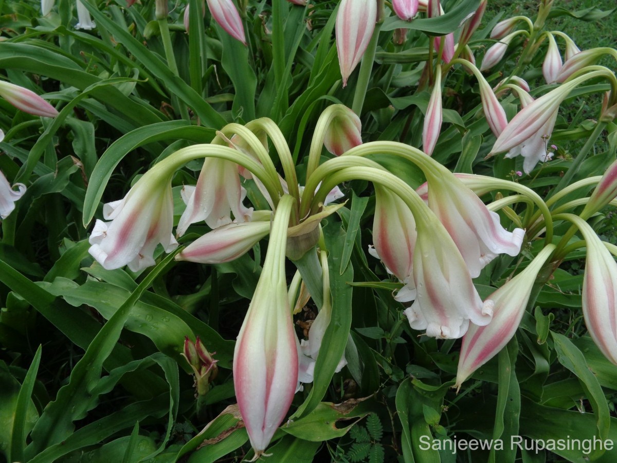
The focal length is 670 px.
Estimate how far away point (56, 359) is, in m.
0.747
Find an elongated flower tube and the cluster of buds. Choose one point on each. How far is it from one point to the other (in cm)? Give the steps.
Elongated flower tube: pixel (266, 345), depth ≈ 36.1 cm
Cluster of buds: pixel (200, 364), depth ≈ 57.2 cm
Offset across the image ≈ 8.7 cm
Depth offset = 57.2 − 36.1 = 21.1 cm
Distance = √(offset across the image² + depth offset²) = √(8.7² + 21.1²) = 22.8 cm
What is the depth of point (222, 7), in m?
0.715
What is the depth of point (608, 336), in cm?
43.7
